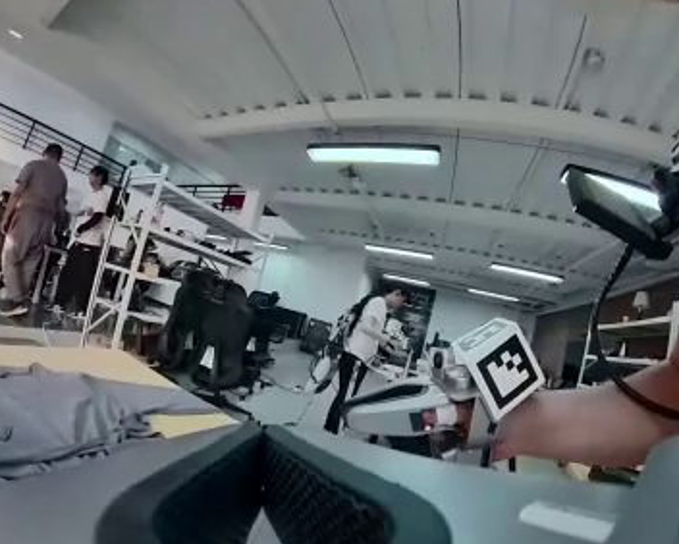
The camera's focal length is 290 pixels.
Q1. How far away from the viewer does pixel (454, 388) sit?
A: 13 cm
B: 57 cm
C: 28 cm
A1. C

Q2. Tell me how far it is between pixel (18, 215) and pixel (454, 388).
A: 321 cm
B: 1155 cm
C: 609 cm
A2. A

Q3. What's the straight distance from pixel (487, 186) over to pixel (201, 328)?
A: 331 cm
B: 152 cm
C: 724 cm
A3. A

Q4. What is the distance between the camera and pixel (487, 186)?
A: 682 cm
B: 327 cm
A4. B

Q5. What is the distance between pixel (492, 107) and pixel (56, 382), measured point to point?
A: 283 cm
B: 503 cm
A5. A

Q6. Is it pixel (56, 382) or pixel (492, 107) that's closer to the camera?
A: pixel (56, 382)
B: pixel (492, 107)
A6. A

